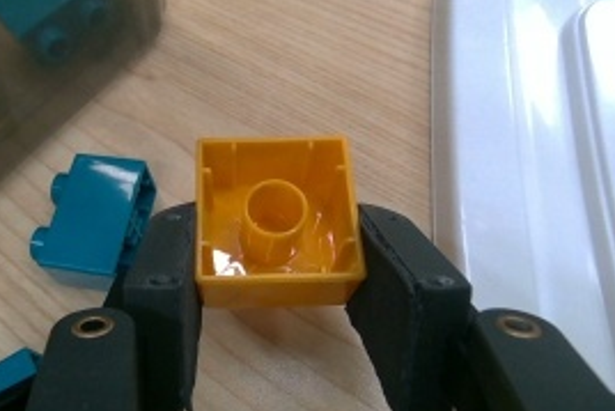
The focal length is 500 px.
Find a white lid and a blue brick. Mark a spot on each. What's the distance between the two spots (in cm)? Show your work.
White lid: at (577, 157), depth ≈ 12.9 cm
Blue brick: at (92, 219), depth ≈ 12.1 cm
Gap in the image plane ≈ 12.5 cm
Depth gap = 12.9 - 12.1 = 0.8 cm
Total distance = √(gap in the image plane² + depth gap²) = √(12.5² + 0.8²) = 12.5 cm
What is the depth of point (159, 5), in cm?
15.4
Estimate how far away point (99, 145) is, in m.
0.149
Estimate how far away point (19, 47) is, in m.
0.118
